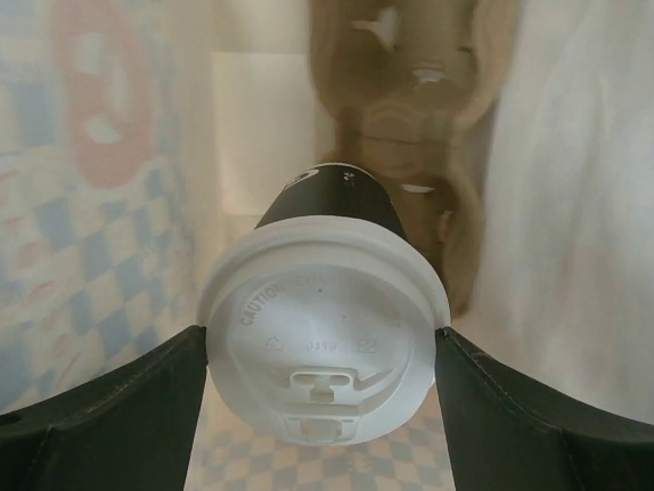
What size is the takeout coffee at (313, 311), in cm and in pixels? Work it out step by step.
Actual span: about 8.5 cm
Edges: (258, 224), (389, 430)
Span in the image = sqrt((389 - 258)^2 + (430 - 224)^2) = 244 px
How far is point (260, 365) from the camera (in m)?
0.150
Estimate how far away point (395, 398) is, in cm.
15.1
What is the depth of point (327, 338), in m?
0.143
